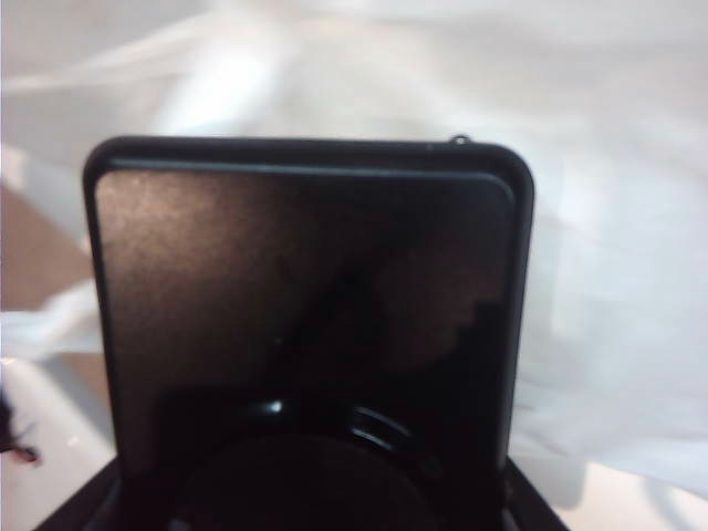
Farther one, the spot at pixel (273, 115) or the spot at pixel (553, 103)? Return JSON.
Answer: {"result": "spot at pixel (273, 115)"}
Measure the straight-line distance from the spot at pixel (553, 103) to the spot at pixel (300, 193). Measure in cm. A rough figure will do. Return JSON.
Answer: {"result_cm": 12}
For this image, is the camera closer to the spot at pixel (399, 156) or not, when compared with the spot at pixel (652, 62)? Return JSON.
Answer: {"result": true}
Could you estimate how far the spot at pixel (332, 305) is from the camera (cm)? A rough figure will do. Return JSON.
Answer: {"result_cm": 8}
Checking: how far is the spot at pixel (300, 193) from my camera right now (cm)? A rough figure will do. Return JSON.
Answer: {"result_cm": 7}
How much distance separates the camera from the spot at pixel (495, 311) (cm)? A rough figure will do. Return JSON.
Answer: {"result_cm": 8}
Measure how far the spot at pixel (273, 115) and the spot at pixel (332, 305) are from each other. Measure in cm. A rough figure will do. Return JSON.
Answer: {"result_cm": 17}
